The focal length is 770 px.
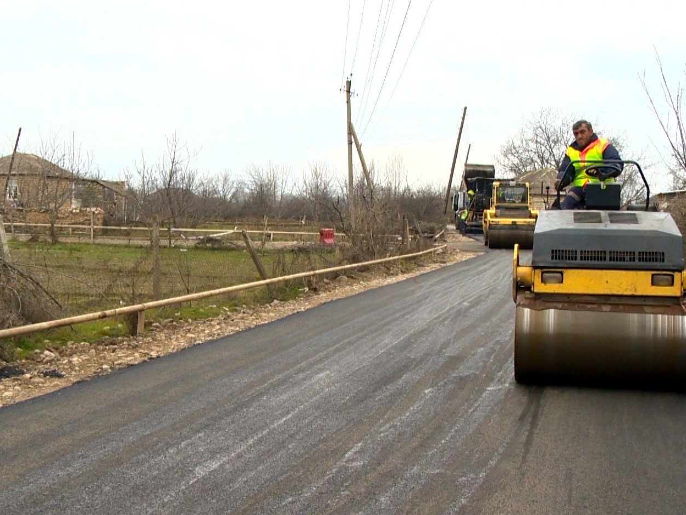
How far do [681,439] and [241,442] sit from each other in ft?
10.6

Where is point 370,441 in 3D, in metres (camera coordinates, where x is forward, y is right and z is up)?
(5.50, 0.20, -1.31)

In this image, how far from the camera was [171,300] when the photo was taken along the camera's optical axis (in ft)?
34.9

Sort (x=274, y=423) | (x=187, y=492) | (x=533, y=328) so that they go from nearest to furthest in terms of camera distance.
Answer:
(x=187, y=492) < (x=274, y=423) < (x=533, y=328)

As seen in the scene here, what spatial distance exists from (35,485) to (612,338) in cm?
479

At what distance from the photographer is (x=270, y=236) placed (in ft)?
96.1

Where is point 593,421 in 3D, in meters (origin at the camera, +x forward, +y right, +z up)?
(6.08, 1.99, -1.30)

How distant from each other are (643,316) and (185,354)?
4.98m

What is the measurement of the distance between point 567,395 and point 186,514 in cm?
395

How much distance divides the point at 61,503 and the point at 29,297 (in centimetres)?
508

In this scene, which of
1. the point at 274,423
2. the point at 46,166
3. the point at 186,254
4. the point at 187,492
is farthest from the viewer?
the point at 46,166

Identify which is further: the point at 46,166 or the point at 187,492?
the point at 46,166

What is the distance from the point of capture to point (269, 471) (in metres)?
4.88

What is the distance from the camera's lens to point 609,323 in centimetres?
684

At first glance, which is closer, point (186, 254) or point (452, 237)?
point (186, 254)

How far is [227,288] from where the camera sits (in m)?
12.5

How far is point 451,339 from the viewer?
32.0ft

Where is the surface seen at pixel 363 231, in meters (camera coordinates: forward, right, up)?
(20.59, 0.54, 0.70)

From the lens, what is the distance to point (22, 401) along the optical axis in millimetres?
6728

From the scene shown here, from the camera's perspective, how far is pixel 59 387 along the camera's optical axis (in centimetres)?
730

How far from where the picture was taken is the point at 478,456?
5.21 m

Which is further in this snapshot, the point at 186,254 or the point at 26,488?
the point at 186,254

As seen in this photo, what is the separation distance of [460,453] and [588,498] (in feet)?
3.37
